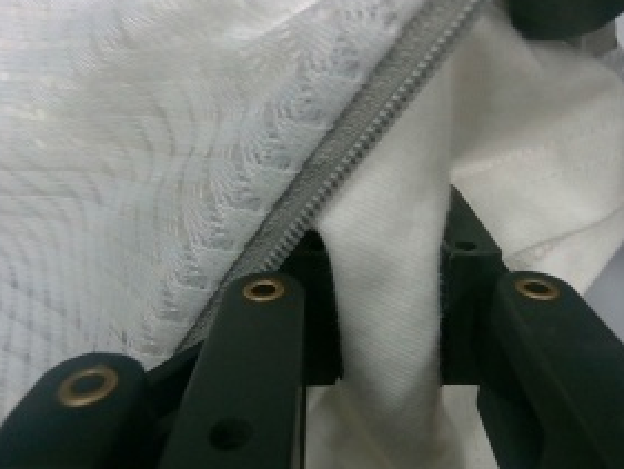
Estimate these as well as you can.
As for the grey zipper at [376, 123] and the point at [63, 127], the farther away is the point at [63, 127].
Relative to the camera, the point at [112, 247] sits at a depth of 6.8 in.
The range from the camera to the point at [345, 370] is 3.6 in.
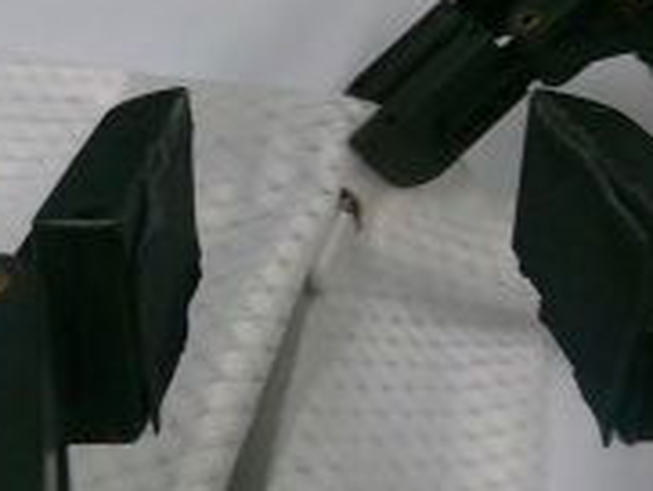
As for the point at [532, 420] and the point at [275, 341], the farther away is the point at [532, 420].
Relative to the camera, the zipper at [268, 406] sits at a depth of 7.6 in.
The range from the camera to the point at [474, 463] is 7.8 in.
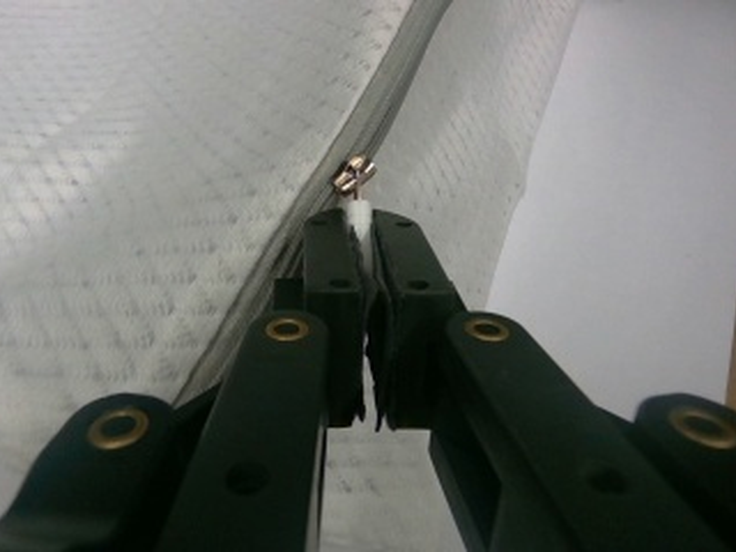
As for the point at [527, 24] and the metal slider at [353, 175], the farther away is the point at [527, 24].
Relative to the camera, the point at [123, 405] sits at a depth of 2.4 in.
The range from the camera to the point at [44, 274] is 5.4 in.
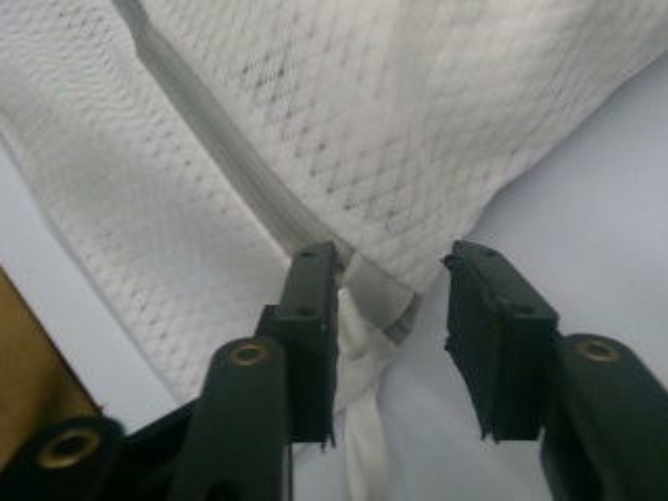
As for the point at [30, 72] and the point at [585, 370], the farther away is the point at [30, 72].
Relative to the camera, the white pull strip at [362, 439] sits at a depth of 5.9 in.
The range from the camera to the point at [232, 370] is 2.7 in.
